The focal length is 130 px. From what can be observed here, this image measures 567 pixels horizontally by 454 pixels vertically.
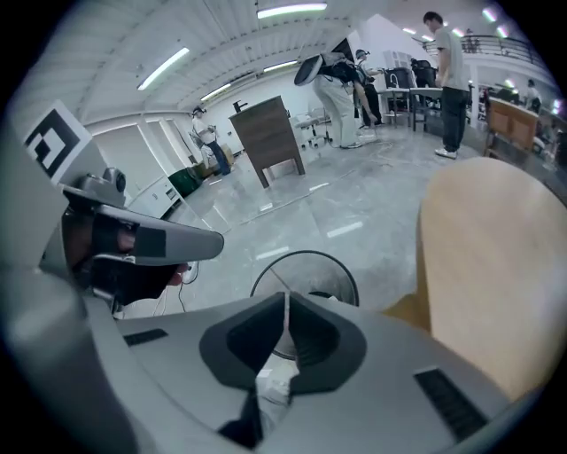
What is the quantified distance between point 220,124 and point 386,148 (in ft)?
17.88

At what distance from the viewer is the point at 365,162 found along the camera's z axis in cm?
107.3

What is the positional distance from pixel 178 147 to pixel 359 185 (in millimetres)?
5242

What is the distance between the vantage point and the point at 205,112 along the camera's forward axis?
359.9 cm

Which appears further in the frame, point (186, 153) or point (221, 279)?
point (186, 153)

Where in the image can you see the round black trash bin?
(306, 269)

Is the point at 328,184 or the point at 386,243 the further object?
the point at 328,184

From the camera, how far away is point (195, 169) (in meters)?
3.07

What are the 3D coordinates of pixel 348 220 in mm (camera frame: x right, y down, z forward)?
(330, -38, 683)

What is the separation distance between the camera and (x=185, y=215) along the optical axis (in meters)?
1.76

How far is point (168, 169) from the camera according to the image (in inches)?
112.32

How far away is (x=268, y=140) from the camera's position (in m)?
1.03

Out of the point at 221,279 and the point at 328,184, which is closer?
the point at 221,279

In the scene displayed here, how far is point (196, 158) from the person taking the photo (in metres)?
4.05

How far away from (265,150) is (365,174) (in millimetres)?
869

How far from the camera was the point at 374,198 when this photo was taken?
0.73 meters

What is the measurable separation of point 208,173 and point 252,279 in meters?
3.76

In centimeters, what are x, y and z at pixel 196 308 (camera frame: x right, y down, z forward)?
(-50.7, 45.1, 59.5)
